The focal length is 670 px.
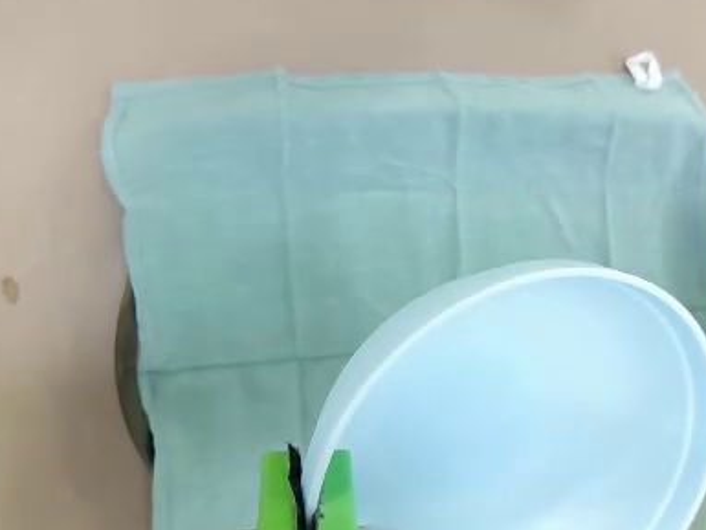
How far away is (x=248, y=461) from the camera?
1.245ft

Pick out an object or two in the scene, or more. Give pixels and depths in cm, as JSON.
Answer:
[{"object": "bowl", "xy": [534, 433], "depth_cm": 17.8}, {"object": "teal mat", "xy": [404, 206], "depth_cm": 40.8}]

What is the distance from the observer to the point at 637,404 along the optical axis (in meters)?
0.170

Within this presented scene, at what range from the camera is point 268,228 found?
38.9cm

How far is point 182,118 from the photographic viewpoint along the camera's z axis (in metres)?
0.371

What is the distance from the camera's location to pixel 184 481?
0.361m

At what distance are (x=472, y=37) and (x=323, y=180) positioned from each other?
14.7 cm

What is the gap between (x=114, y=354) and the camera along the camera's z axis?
38.1 cm

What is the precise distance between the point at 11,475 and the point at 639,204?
1.499 ft

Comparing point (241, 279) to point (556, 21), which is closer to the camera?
point (241, 279)

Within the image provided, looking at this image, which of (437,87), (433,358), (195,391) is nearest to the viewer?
(433,358)

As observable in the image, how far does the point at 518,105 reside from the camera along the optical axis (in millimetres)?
405

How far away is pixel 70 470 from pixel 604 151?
40.4cm

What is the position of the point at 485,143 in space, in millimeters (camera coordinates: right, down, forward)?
(82, -76, 408)

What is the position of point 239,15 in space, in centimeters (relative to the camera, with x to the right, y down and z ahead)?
(-7.2, -15.9, 40.1)

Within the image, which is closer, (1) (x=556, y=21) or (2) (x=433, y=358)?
(2) (x=433, y=358)

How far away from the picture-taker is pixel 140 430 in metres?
0.352

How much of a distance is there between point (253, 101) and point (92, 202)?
11.4 cm
